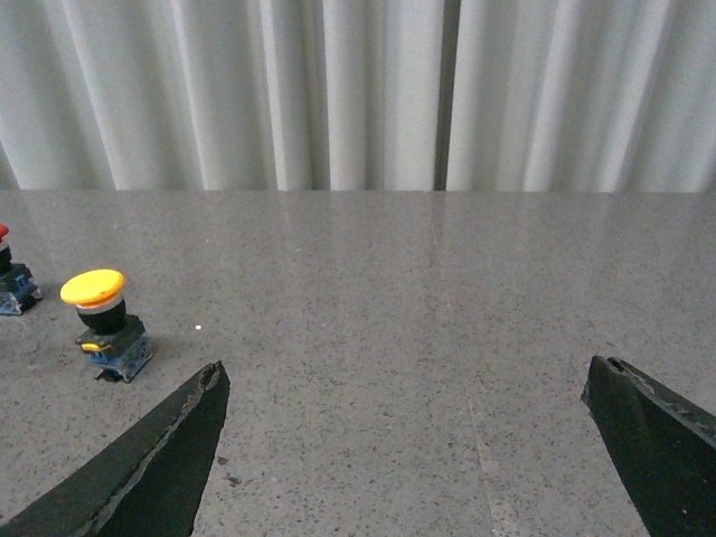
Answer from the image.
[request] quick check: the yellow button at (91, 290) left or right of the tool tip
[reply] left
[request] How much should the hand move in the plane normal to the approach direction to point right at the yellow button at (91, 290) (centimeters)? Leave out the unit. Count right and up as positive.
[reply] -18.3, -8.4
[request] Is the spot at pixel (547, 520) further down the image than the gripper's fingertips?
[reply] yes
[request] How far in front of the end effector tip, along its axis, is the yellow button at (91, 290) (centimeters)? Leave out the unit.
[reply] 16.8
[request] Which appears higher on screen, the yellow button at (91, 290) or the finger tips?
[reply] the yellow button at (91, 290)
